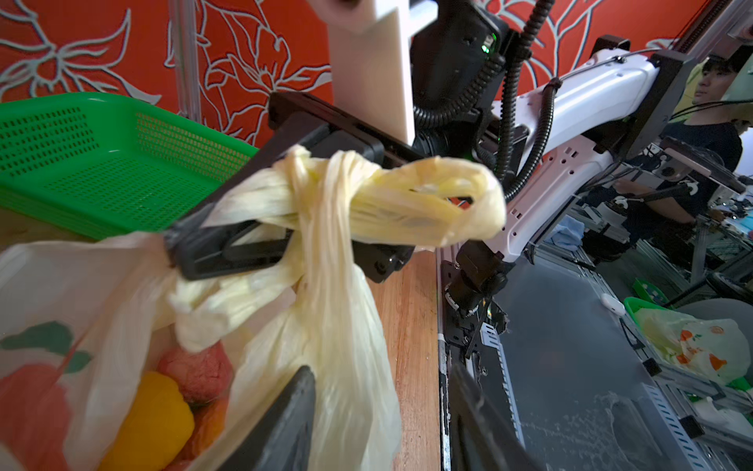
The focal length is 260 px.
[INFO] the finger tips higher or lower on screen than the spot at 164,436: higher
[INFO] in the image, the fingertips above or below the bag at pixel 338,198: below
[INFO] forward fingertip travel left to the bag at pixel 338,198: 2.4cm
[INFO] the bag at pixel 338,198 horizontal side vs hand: left
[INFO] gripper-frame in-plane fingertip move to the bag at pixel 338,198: left 1.5cm, up 5.5cm
